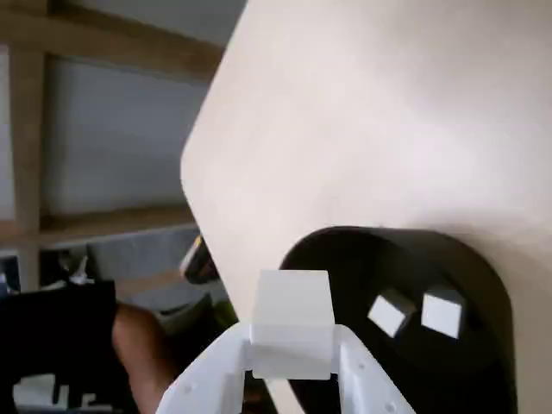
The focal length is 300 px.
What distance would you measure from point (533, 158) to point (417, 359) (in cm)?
15.2

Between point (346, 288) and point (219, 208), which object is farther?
point (219, 208)

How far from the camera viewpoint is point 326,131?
266 mm

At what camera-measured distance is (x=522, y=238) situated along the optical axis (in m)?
0.17

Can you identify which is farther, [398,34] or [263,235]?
[263,235]

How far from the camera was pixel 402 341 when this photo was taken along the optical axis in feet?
0.75

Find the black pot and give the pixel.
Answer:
(484,293)

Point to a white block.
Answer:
(291, 321)

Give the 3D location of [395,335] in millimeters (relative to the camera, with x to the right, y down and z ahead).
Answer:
(108, 82, 226)

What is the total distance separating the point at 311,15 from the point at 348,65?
0.223ft

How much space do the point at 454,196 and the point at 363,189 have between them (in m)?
0.06

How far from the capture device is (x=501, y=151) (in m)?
0.18

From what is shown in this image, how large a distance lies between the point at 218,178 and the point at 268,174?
0.10 metres

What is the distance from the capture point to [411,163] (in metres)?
0.21

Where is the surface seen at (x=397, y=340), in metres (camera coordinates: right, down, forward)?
(0.112, 0.088, 0.232)

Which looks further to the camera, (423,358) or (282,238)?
(282,238)

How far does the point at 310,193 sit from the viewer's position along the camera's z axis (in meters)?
0.28

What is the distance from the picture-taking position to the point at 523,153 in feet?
0.55

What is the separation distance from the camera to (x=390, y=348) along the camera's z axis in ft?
0.77
